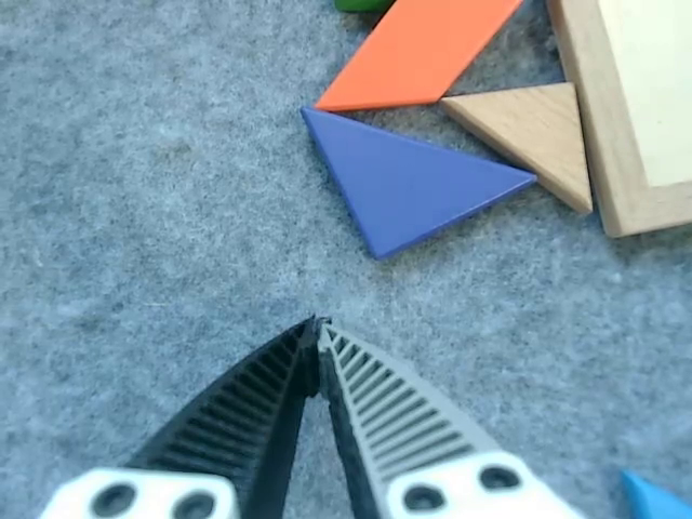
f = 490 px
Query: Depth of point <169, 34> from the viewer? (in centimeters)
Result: 14.7cm
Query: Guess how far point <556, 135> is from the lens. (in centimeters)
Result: 12.4cm
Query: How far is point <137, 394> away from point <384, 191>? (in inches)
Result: 3.5in
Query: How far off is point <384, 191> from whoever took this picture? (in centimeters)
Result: 12.6cm
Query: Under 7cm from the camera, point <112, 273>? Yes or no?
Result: no
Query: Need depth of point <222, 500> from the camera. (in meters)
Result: 0.070m
